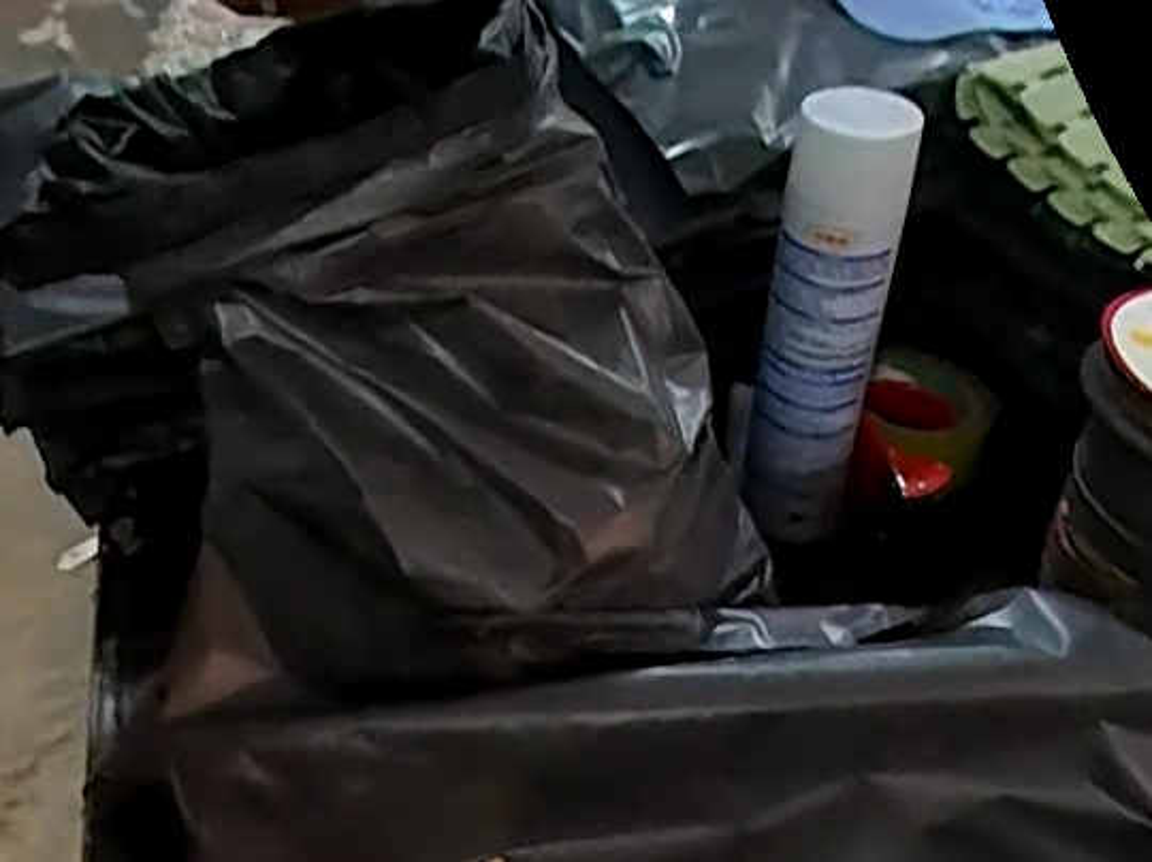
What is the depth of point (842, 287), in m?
0.676
